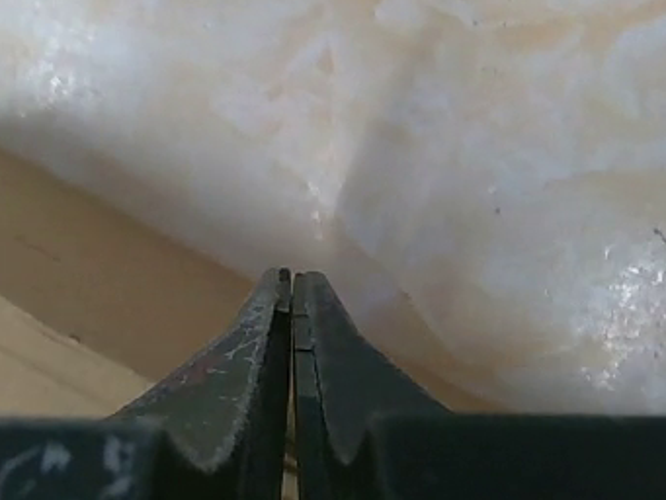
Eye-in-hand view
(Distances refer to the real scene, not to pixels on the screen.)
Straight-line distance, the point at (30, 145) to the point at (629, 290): six inches.
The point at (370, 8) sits seven inches from the camera.
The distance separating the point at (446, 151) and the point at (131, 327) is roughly three inches.
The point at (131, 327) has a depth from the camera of six inches.
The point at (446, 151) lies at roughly seven inches from the camera.
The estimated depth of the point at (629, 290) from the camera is seven inches.
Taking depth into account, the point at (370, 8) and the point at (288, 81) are one inch apart.
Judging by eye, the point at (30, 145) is eight inches from the camera.
